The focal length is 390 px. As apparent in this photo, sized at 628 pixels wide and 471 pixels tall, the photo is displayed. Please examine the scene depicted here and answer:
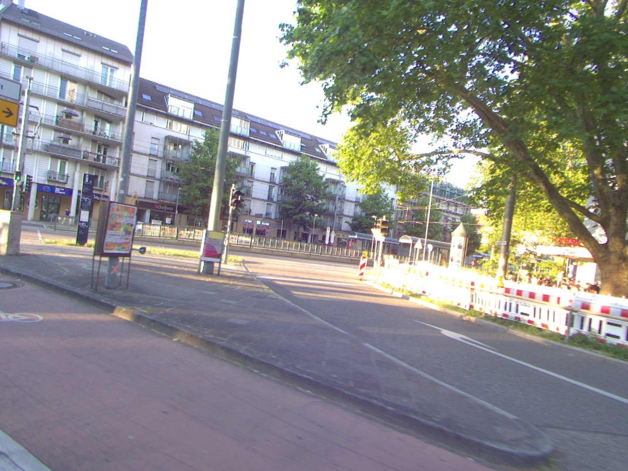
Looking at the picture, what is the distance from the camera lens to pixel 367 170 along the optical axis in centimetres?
1937

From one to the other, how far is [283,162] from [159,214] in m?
21.0

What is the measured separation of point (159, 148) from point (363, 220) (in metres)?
34.4

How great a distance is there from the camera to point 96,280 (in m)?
7.46

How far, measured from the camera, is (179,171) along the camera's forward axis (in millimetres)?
57780

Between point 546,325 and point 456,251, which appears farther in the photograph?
point 456,251

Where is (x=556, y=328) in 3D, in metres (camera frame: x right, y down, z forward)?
(6.21, 2.30, 10.01)

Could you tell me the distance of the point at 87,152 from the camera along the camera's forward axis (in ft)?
143

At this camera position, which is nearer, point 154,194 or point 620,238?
point 620,238

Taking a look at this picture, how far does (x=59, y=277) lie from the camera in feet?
24.0

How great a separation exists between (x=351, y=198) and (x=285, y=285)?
60.1 m

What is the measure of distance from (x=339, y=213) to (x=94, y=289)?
62514 millimetres

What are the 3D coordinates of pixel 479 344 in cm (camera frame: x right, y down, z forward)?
(325, 207, 765)

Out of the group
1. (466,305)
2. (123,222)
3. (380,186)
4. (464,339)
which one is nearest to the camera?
(123,222)

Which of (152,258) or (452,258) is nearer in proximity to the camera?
(152,258)

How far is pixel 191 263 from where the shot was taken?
15.1 m

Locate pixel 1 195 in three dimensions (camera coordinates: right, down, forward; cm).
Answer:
(-3397, -417, 4150)

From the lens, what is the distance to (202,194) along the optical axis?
47.8 metres

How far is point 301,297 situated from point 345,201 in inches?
2406

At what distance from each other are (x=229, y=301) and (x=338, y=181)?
202ft

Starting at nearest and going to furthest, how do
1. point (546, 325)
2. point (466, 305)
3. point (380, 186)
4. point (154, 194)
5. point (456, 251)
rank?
point (546, 325), point (466, 305), point (380, 186), point (456, 251), point (154, 194)

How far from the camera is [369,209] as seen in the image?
6768 cm

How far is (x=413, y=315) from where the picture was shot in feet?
34.0
